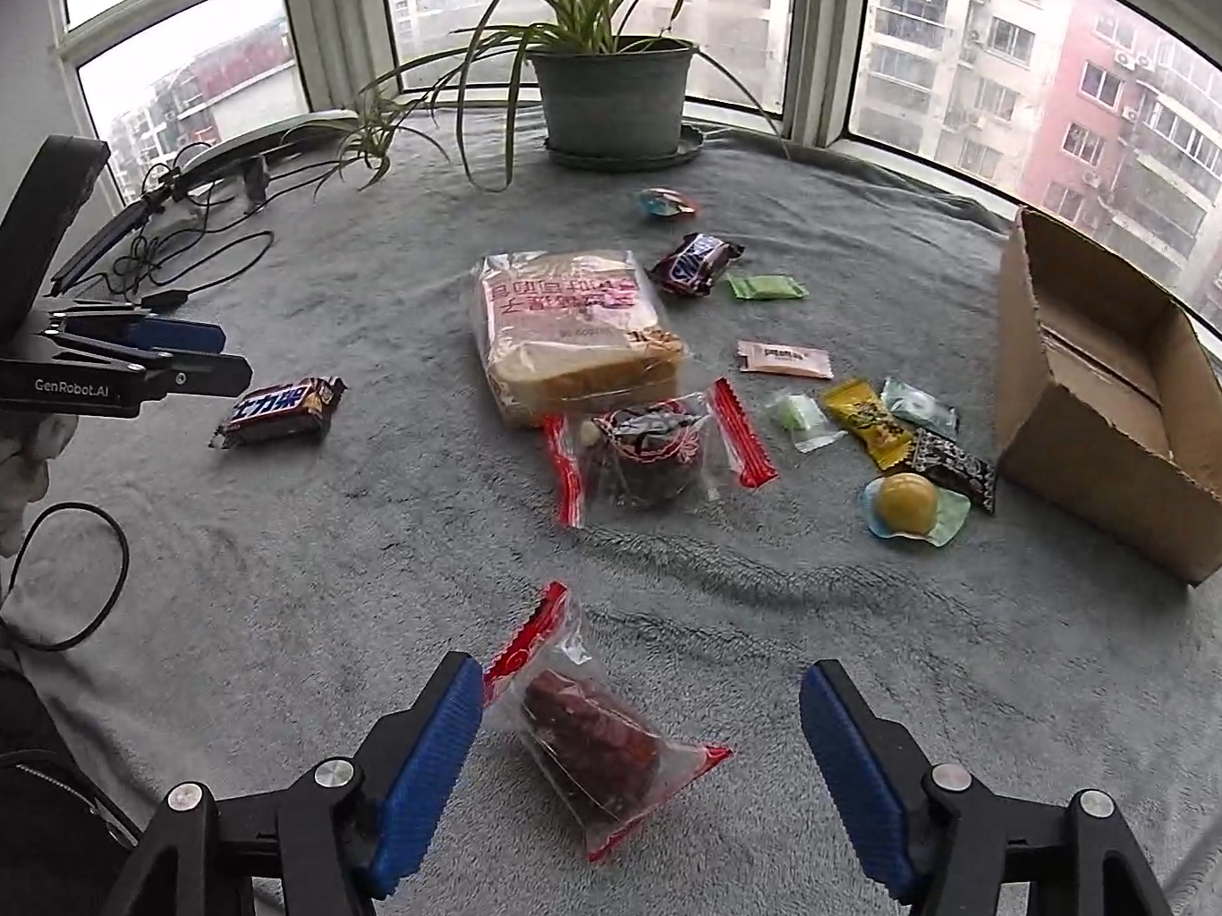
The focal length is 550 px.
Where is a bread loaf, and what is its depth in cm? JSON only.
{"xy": [576, 325], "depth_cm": 22.7}
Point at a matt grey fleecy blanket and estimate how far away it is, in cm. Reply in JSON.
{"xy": [813, 852], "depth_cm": 14.9}
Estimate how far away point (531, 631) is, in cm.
15.4
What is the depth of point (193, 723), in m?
0.17
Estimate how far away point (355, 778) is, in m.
0.07
